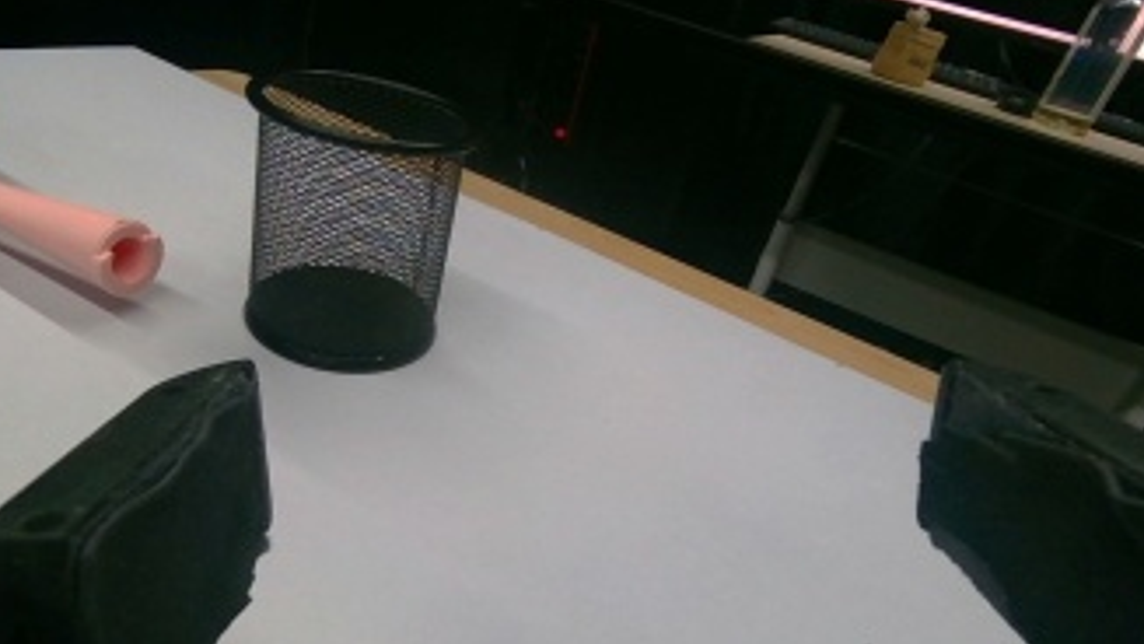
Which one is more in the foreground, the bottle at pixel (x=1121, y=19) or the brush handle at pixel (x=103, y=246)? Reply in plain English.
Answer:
The brush handle, by the look of it.
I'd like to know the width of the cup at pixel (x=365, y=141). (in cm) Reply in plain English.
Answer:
About 7.4 cm across.
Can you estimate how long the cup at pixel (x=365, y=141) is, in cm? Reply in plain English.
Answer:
Estimated 12.6 cm.
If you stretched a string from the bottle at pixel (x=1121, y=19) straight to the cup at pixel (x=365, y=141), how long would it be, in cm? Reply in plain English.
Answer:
Best guess: 123.6 cm.
